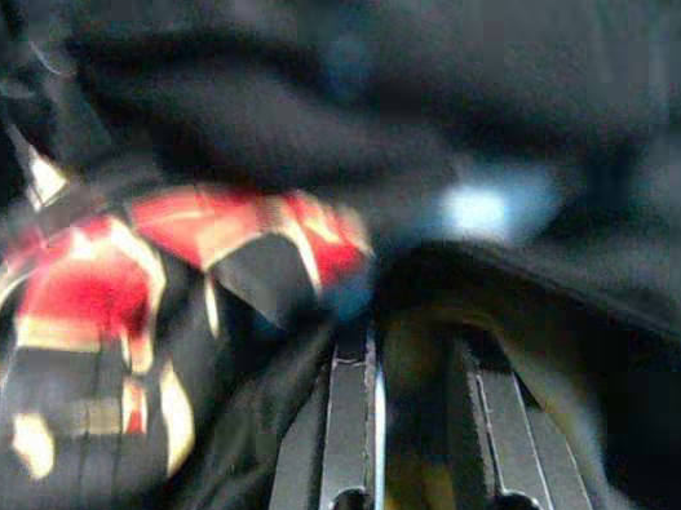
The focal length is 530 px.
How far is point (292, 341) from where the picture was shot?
84mm

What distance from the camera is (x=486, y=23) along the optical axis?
81mm

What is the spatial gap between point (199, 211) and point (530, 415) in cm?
5.7

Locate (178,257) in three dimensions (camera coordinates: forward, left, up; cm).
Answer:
(7.7, 2.4, 0.0)

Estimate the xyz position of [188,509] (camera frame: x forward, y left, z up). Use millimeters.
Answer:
(75, 22, -37)

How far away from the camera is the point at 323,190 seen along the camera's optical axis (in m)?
0.088

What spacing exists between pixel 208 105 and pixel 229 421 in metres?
0.053

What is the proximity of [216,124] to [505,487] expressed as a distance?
7.0cm

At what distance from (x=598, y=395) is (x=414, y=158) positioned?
0.051 meters

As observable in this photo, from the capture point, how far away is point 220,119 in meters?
0.090

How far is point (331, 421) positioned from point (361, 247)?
0.028m

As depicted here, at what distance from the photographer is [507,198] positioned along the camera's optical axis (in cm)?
8.7

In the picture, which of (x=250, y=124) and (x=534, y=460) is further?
(x=250, y=124)

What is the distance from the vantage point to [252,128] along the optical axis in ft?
0.298

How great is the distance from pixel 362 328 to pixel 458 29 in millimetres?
48

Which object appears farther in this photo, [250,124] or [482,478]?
[250,124]

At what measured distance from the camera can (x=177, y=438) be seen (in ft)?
0.240

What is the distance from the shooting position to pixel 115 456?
0.069 m

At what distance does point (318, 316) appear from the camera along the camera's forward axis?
3.31 inches

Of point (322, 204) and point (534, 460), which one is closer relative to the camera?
point (534, 460)

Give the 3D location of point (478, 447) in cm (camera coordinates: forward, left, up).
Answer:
(6.6, -1.8, -2.5)
